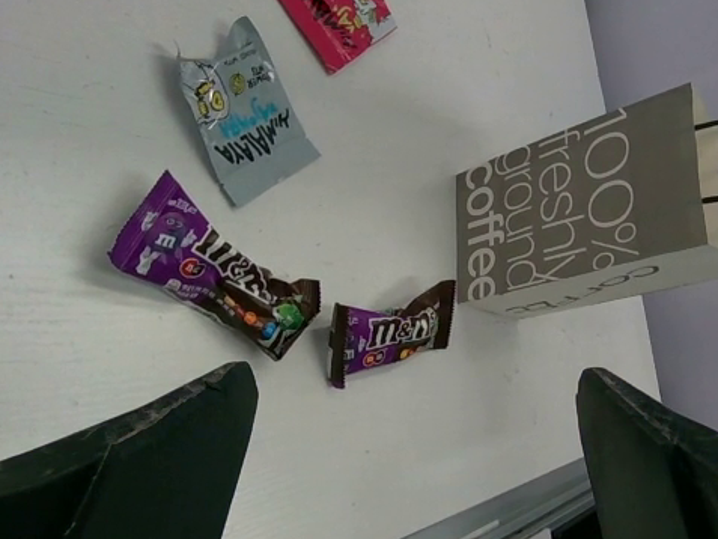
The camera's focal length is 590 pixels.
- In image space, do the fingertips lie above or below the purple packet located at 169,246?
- Below
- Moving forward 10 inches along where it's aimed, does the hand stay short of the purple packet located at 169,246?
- No
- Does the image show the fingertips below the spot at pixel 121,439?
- No
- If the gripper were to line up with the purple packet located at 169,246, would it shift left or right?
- Left
